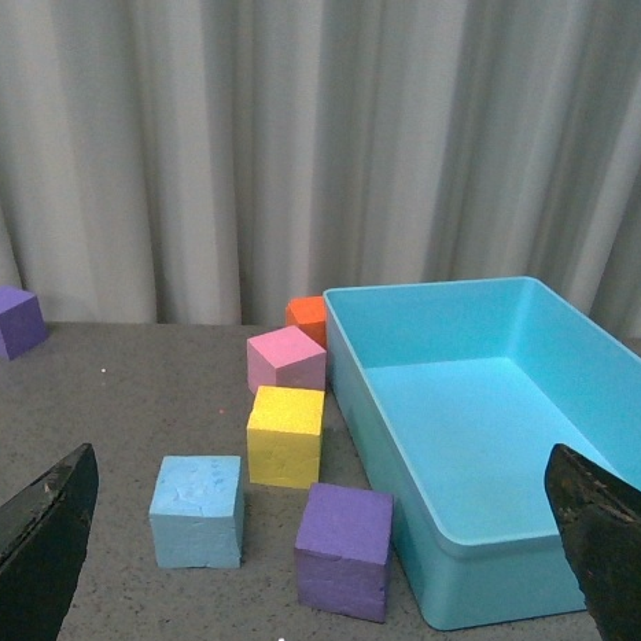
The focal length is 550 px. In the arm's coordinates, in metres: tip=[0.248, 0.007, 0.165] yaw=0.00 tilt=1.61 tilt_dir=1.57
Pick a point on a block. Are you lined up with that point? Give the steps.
Block: at (342, 541)
Going straight down, the gripper lands: below the image
Error right in the image: about 0.035 m
Error up in the image: about 0.167 m
Image right, in the arm's axes = (cos(yaw), sin(yaw)) = (cos(0.00), sin(0.00)) = (1.000, 0.000)
Image up, in the arm's axes = (-sin(yaw), cos(yaw)) = (0.000, 1.000)
Move = error right * image right + error up * image up = 0.035 * (1.000, 0.000) + 0.167 * (0.000, 1.000) = (0.035, 0.167) m
New position = tip + move = (0.248, 0.007) + (0.035, 0.167) = (0.283, 0.174) m
Length of the move = sqrt(0.035^2 + 0.167^2) = 0.171 m
Lined up (within 0.02 m)? 0.171 >= 0.02, so no
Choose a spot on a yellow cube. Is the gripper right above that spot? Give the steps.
Yellow cube: at (284, 428)
Going straight down, the gripper lands: below the image
Error right in the image: about 0.002 m
Error up in the image: about 0.273 m
Image right, in the arm's axes = (cos(yaw), sin(yaw)) = (cos(0.00), sin(0.00)) = (1.000, 0.000)
Image up, in the arm's axes = (-sin(yaw), cos(yaw)) = (0.000, 1.000)
Move = error right * image right + error up * image up = 0.002 * (1.000, 0.000) + 0.273 * (0.000, 1.000) = (0.002, 0.273) m
New position = tip + move = (0.248, 0.007) + (0.002, 0.273) = (0.250, 0.280) m
Length of the move = sqrt(0.002^2 + 0.273^2) = 0.273 m
Lined up (within 0.02 m)? 0.273 >= 0.02, so no
